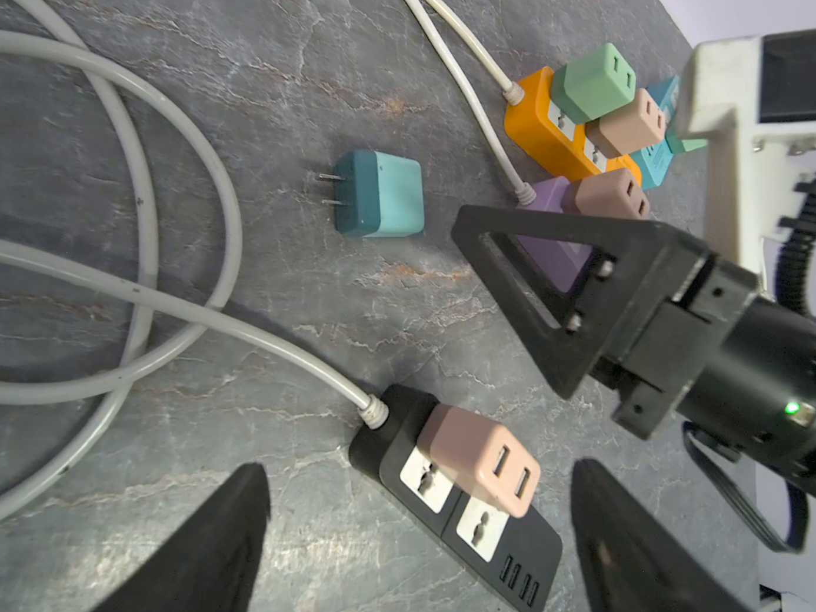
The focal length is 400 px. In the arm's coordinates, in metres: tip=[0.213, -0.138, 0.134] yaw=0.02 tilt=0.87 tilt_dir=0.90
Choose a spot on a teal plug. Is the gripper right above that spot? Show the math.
Teal plug: pixel (379, 196)
Where the gripper would land: (252, 408)
Error right in the image ≈ 0.050 m
Error up in the image ≈ 0.100 m
Image right, in the arm's axes = (cos(yaw), sin(yaw)) = (cos(0.02), sin(0.02)) = (1.000, 0.020)
Image up, in the arm's axes = (-sin(yaw), cos(yaw)) = (-0.020, 1.000)
Move = error right × image right + error up × image up = 0.050 × (1.000, 0.020) + 0.100 × (-0.020, 1.000) = (0.048, 0.101) m
Goal = tip + move = (0.213, -0.138) + (0.048, 0.101) = (0.261, -0.037) m
Length of the move = √(0.048² + 0.101²) = 0.112 m
Lined up (within 0.02 m)? 0.112 ≥ 0.02, so no
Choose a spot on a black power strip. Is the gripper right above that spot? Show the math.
Black power strip: pixel (520, 571)
Where the gripper would land: (252, 408)
Error right in the image ≈ 0.151 m
Error up in the image ≈ -0.100 m
Image right, in the arm's axes = (cos(yaw), sin(yaw)) = (cos(0.02), sin(0.02)) = (1.000, 0.020)
Image up, in the arm's axes = (-sin(yaw), cos(yaw)) = (-0.020, 1.000)
Move = error right × image right + error up × image up = 0.151 × (1.000, 0.020) + (-0.100) × (-0.020, 1.000) = (0.153, -0.097) m
Goal = tip + move = (0.213, -0.138) + (0.153, -0.097) = (0.366, -0.235) m
Length of the move = √(0.153² + (-0.097)²) = 0.181 m
Lined up (within 0.02 m)? 0.181 ≥ 0.02, so no
